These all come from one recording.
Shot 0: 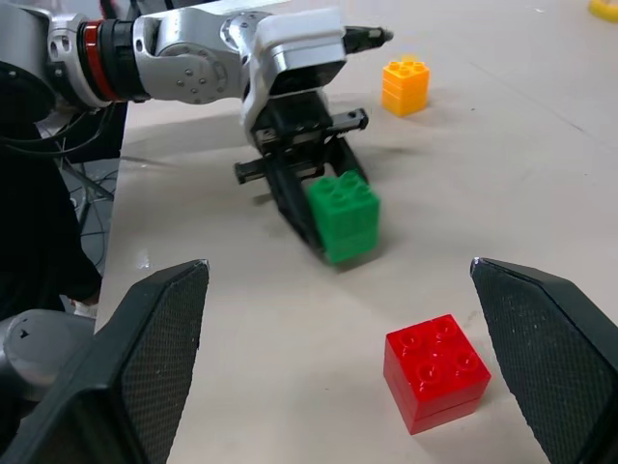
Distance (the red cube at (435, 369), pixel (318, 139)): 16.2 centimeters
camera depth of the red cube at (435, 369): 15.5 centimeters
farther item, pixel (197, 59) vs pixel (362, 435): pixel (197, 59)
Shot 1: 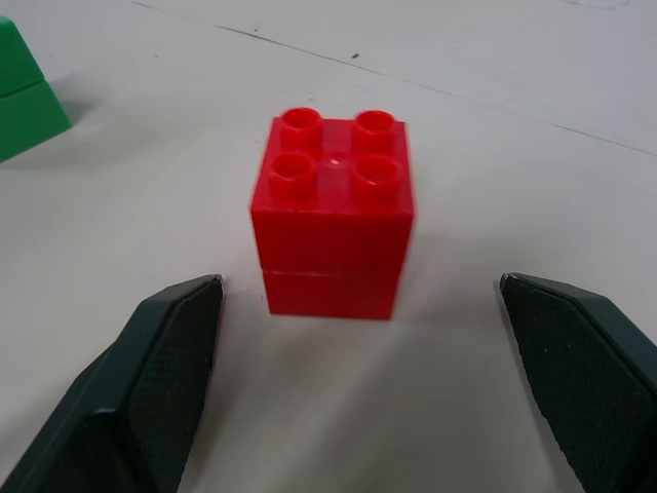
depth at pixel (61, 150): 15.0 centimeters
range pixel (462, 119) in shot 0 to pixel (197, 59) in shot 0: 23.2 centimeters
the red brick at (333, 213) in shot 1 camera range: 7.8 centimeters
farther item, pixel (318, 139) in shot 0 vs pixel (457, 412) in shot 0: pixel (318, 139) in shot 0
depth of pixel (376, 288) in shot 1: 9.2 centimeters
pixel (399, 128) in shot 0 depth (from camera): 34.3 centimeters
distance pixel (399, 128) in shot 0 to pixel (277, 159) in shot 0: 14.5 centimeters
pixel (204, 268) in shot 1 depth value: 11.1 centimeters
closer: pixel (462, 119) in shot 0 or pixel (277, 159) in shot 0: pixel (277, 159) in shot 0
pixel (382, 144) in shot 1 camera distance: 8.6 centimeters
